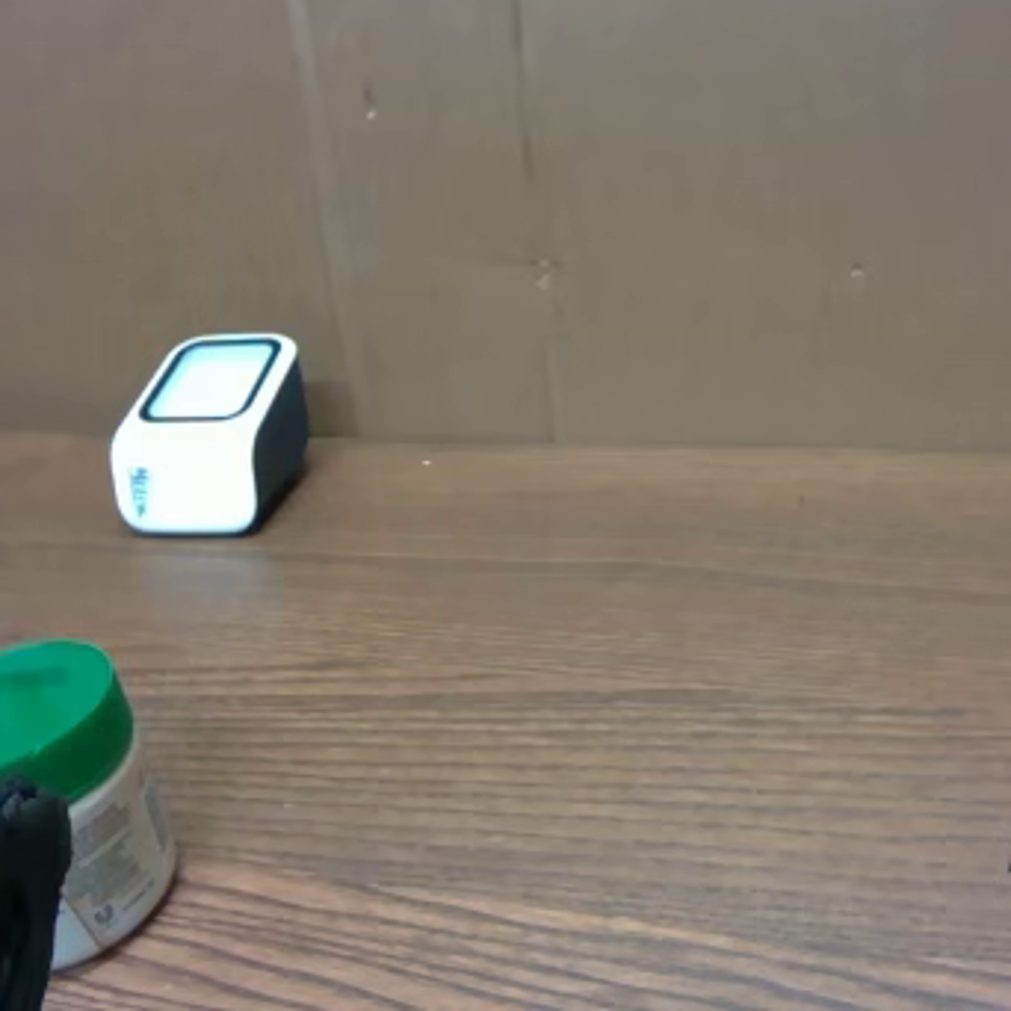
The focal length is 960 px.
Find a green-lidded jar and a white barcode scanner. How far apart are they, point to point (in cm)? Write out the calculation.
Green-lidded jar: pixel (25, 716), depth ≈ 28.5 cm
White barcode scanner: pixel (208, 438), depth ≈ 54.9 cm
Difference in the image plane ≈ 10.2 cm
Depth difference = 54.9 - 28.5 = 26.4 cm
Distance = sqrt(difference in the image plane^2 + depth difference^2) = sqrt(10.2^2 + 26.4^2) = 28.3 cm
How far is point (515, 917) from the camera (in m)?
0.31
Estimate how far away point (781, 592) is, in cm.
46.9
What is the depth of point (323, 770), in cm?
37.8
